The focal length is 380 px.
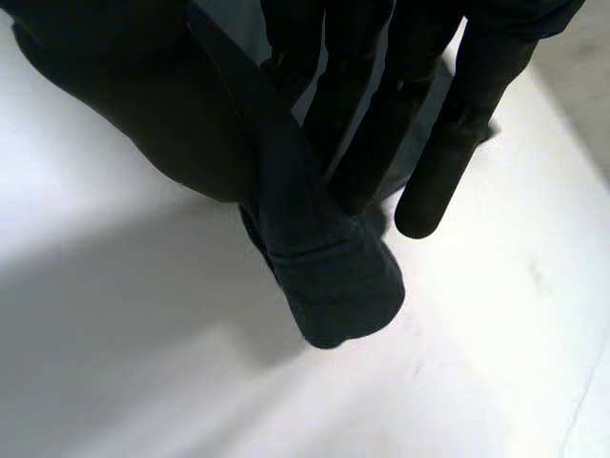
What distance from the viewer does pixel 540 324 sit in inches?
13.84

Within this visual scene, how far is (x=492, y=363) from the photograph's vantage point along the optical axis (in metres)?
0.294

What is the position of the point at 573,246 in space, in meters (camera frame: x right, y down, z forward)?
(0.331, 0.025, 0.453)

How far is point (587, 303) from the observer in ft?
1.376

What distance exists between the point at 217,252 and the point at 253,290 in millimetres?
29

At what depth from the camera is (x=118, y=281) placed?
0.175 m

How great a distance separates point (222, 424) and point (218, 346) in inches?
1.39

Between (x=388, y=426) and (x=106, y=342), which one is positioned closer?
(x=106, y=342)

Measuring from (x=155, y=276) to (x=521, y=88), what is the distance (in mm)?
615

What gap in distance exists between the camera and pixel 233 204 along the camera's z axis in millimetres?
220

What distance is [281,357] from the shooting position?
204mm

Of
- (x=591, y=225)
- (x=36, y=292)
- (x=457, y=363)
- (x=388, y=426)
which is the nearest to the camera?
(x=36, y=292)

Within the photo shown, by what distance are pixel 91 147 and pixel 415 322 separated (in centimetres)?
23.0

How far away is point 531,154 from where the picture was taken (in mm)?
491

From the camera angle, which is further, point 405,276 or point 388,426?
point 405,276

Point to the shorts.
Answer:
(329, 277)

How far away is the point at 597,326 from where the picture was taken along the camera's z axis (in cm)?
41.1

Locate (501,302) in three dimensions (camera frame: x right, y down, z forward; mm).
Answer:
(177, 68, 331)
